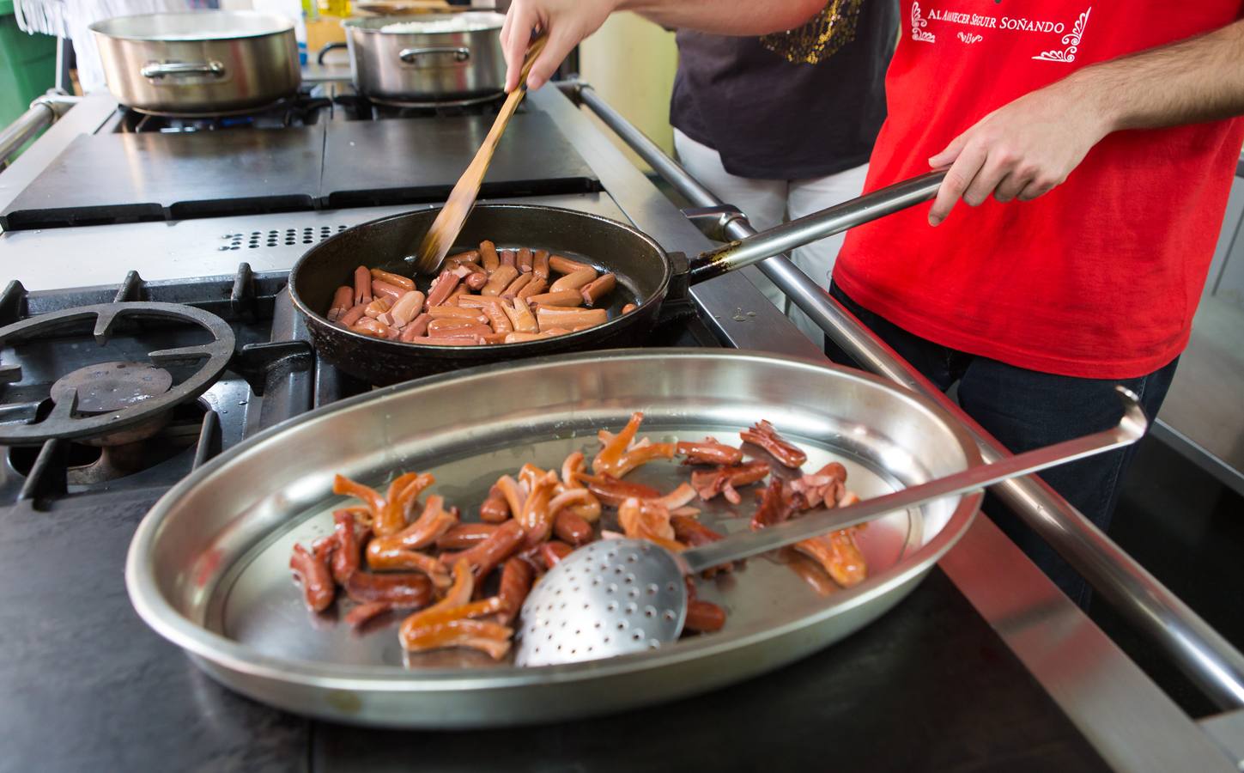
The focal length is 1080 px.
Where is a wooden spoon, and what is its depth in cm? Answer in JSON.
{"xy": [469, 180], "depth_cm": 117.5}
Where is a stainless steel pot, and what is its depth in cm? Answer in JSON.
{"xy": [198, 61], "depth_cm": 163.8}
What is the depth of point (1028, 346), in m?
1.233
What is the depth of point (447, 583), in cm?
75.0
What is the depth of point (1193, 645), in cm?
71.7
